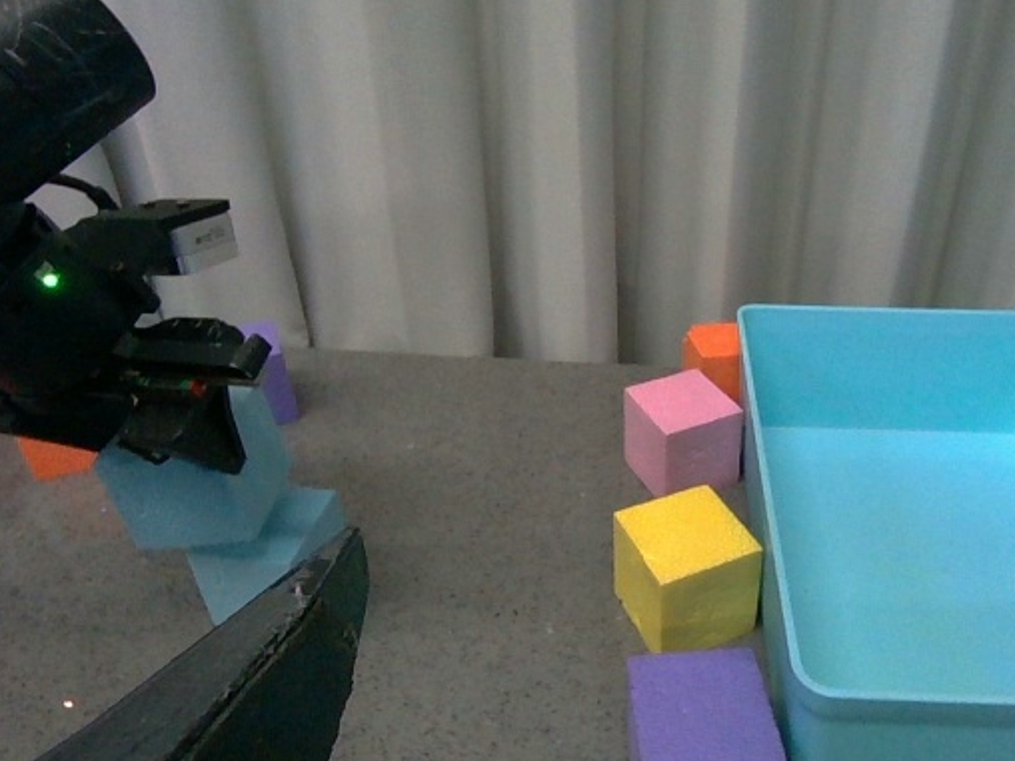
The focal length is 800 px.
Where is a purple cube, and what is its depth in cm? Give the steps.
Location: (706, 752)
Edges: (630, 747), (780, 743)
Span in the image = √((780 - 630)² + (747 - 743)²) = 150 px
True span ≈ 5.9 cm
Distance = focal length × true span / span in the image = 800 × 5.9 / 150 = 31.5 cm
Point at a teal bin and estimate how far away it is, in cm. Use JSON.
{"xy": [916, 440], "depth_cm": 60.0}
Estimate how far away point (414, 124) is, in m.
0.605
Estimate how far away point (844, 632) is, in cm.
43.7
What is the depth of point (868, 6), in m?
0.588
